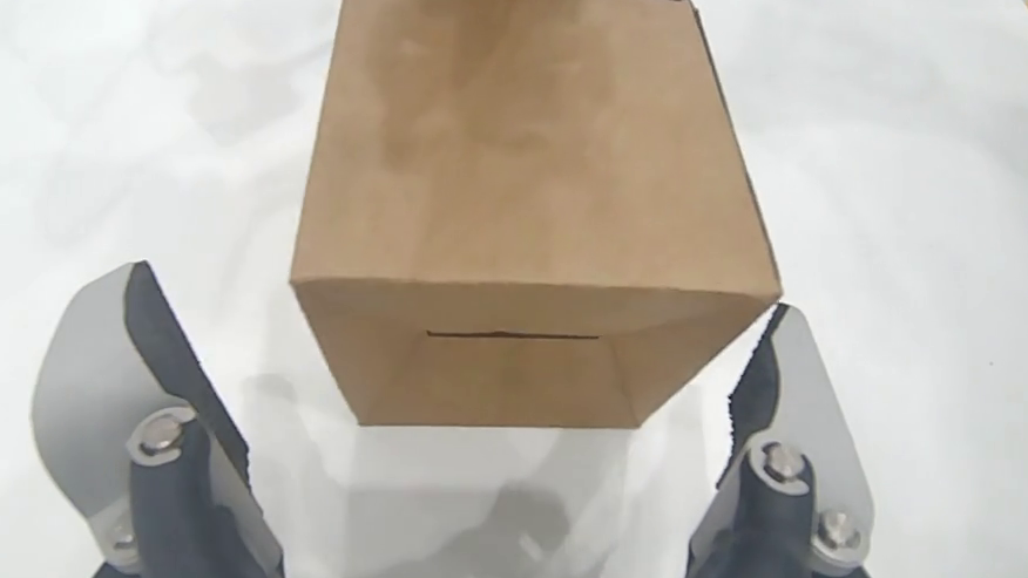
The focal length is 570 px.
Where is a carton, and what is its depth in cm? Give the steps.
Pixel: (529, 204)
Edge pixels: (302, 213), (752, 190)
Apparent size = √((752 - 302)² + (213 - 190)²) = 451 px
Physical size ≈ 8.2 cm
Distance = focal length · physical size / apparent size = 570 · 8.2 / 451 = 10.4 cm
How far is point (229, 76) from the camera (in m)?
0.223
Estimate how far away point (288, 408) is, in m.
0.157
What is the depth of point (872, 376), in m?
0.175
